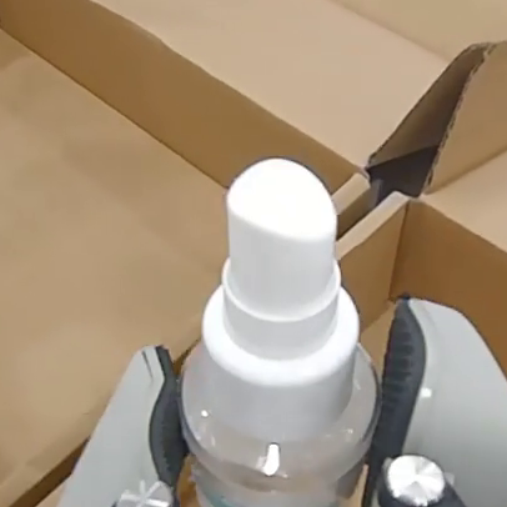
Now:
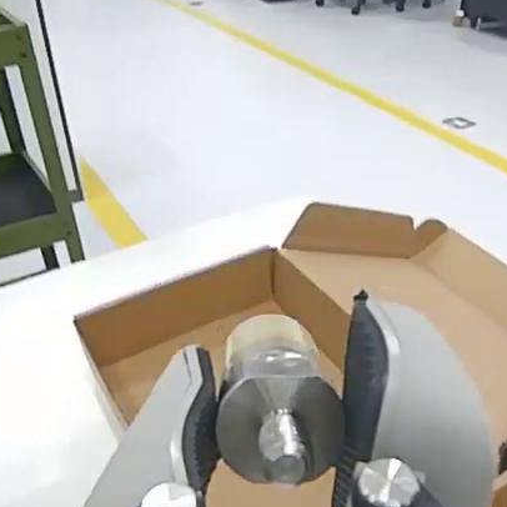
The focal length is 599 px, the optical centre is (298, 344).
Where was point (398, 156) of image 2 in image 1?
out of view
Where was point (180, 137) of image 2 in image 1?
out of view
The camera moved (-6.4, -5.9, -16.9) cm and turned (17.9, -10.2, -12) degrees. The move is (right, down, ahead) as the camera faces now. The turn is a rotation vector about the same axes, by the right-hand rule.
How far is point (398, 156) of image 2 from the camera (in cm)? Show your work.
Same point in image 1: out of view, so can't triangulate
Depth ≈ 223.4 cm
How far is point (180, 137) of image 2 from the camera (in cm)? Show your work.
Same point in image 1: out of view, so can't triangulate
Depth ≈ 239.8 cm
